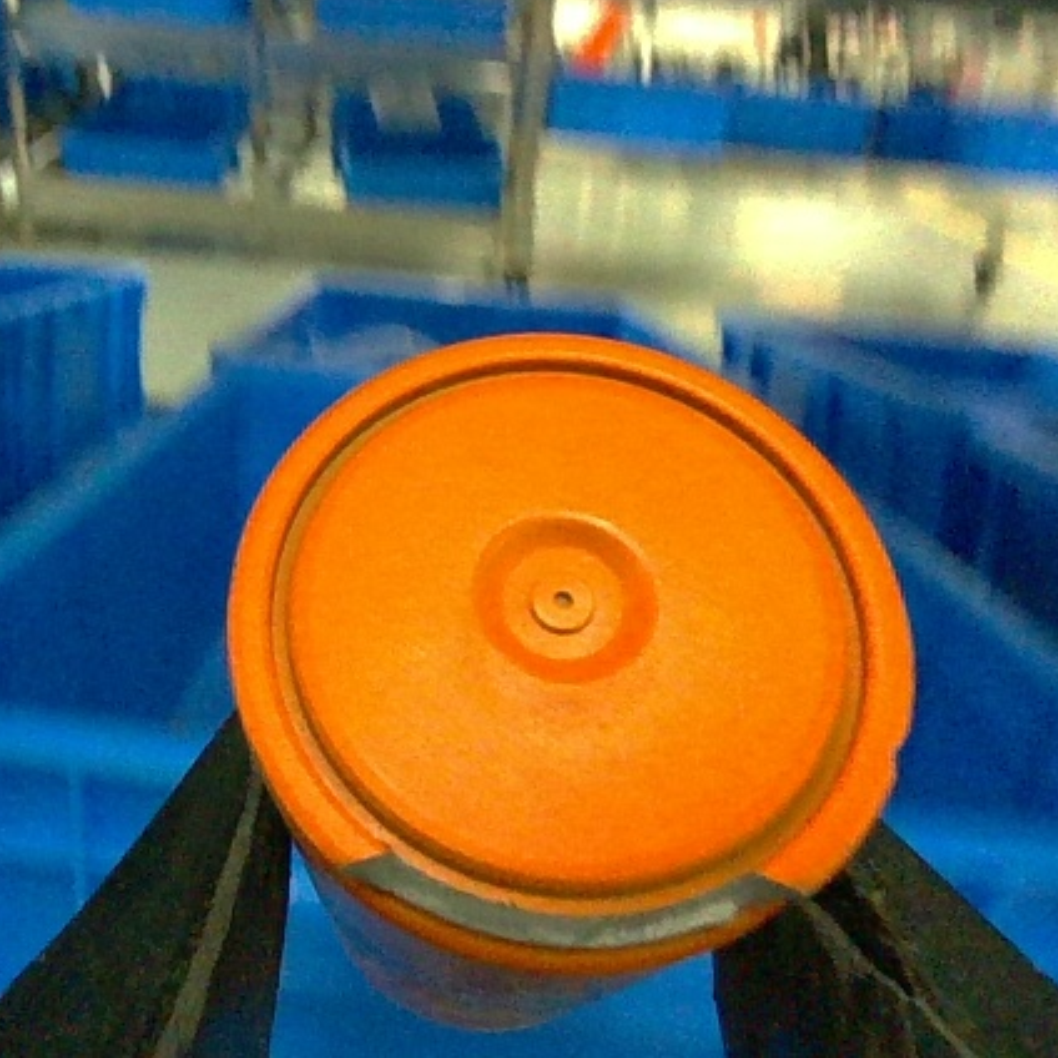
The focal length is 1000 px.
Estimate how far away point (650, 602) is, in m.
0.07
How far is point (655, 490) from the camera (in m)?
0.07
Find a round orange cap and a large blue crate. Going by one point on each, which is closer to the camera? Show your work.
Round orange cap: at (572, 657), depth ≈ 6.4 cm
Large blue crate: at (28, 652), depth ≈ 31.2 cm
Comparison: 6.4 < 31.2
Closer: round orange cap
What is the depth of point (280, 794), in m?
0.06
